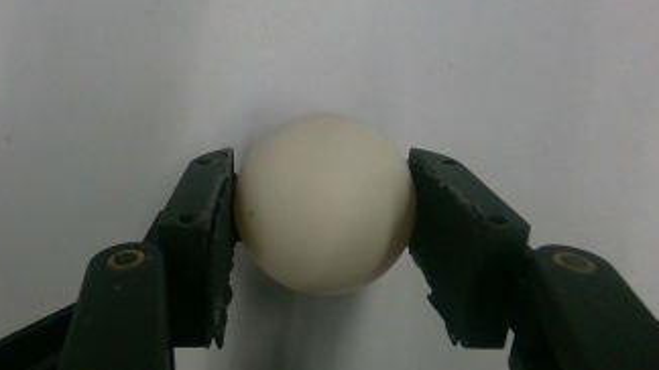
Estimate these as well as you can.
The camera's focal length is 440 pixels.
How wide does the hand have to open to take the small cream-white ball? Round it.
3 cm.
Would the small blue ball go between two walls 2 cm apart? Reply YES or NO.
This photo doesn't show any small blue ball.
